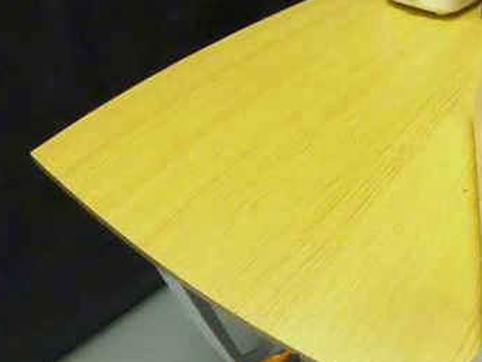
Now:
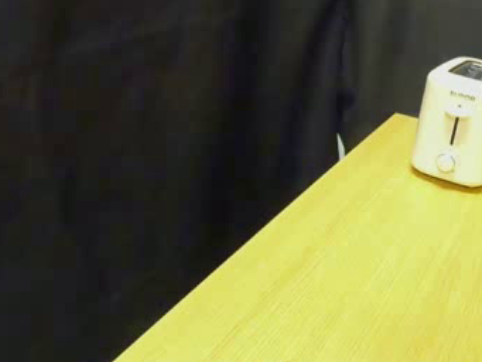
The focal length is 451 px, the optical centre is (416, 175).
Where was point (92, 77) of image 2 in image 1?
out of view
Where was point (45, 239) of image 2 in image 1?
[59, 53]
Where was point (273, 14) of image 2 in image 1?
out of view
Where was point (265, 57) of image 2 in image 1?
out of view
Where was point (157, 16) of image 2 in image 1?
out of view
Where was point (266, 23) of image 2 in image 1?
out of view
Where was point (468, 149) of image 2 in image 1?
out of view
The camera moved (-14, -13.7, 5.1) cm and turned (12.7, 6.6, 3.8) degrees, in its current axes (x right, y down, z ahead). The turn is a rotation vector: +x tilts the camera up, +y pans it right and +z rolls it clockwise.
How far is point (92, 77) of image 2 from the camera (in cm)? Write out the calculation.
Match in image 1: out of view, so can't triangulate
Depth by eye ≈ 38.8 cm
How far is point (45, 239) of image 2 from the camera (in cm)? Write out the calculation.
Match in image 1: (59, 53)
Lens distortion: too large to triangulate
Depth by eye ≈ 36.6 cm
